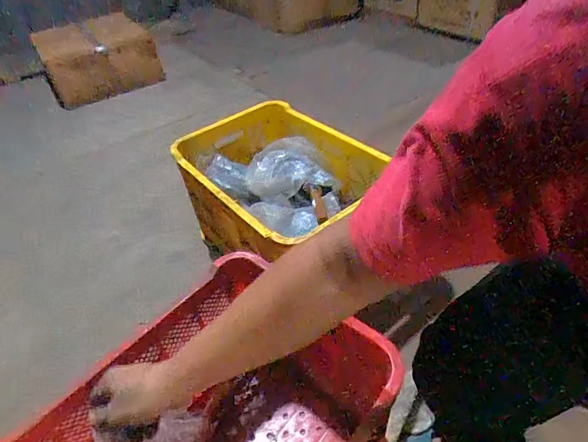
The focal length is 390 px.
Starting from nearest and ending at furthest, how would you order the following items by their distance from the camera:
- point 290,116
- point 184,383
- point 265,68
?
point 184,383
point 265,68
point 290,116

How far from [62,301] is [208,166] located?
0.514 m

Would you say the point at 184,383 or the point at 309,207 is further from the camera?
the point at 309,207

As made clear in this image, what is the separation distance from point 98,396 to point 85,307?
2.116 ft

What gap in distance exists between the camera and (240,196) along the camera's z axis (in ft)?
3.317

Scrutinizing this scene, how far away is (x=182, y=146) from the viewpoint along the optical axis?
1.102 m

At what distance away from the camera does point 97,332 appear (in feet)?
3.526

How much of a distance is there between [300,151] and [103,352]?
0.801 metres

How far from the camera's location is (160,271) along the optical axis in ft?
3.581

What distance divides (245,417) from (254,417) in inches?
0.76

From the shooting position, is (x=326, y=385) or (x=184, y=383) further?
(x=326, y=385)

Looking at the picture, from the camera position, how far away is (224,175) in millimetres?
1062

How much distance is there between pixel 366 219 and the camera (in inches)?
13.06

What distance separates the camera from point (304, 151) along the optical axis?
3.421ft

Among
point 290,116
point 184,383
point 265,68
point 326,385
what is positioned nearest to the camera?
point 184,383

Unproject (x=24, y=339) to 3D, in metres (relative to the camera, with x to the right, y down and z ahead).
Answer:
(-0.692, 0.304, 0.992)

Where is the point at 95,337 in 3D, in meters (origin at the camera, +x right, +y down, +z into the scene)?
(-0.554, 0.326, 1.079)

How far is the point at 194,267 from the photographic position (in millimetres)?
1143

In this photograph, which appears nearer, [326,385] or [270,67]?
[326,385]

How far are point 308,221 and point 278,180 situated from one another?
0.192 meters

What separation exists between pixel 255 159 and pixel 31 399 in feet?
2.929

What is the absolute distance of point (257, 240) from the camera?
36.97 inches

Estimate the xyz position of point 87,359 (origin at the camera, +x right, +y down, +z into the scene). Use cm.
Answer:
(-58.3, 39.0, 109.0)
